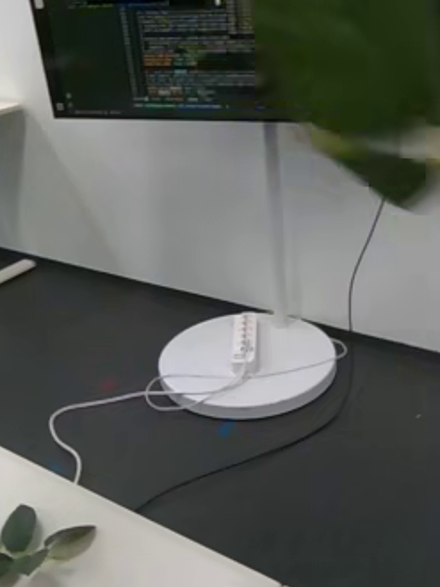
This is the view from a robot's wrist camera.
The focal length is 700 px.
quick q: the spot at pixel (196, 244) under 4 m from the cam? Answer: Yes
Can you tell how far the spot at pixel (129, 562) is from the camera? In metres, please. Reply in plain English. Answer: Around 0.56 m.
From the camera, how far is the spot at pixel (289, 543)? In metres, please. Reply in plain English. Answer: Roughly 1.55 m.
